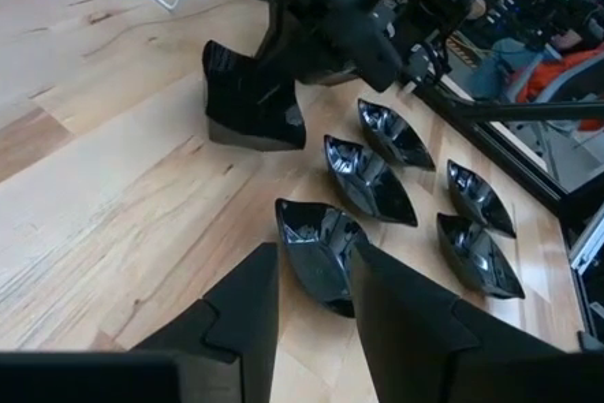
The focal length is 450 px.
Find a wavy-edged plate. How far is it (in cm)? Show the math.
Pixel: (371, 189)
Opposite edges: (323, 149), (417, 220)
Size in pixels = √((417 - 323)² + (220 - 149)²) = 118 px
Real size ≈ 10.4 cm
Distance from the camera = focal length × real size / size in pixels = 450 × 10.4 / 118 = 39.7 cm
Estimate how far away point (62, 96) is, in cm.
29.1
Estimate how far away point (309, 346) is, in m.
0.273
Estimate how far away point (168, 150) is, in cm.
31.4
